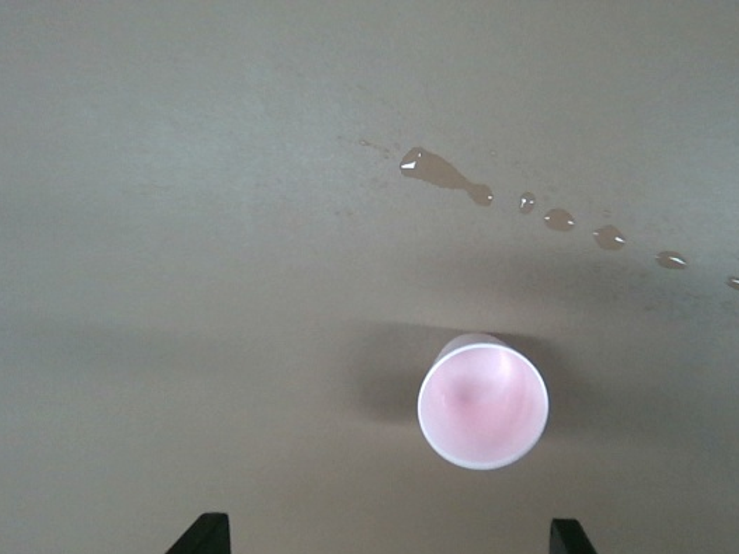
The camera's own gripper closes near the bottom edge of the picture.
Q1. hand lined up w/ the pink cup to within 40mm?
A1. No

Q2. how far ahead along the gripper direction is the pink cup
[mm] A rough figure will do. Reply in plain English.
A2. The pink cup: 241mm.

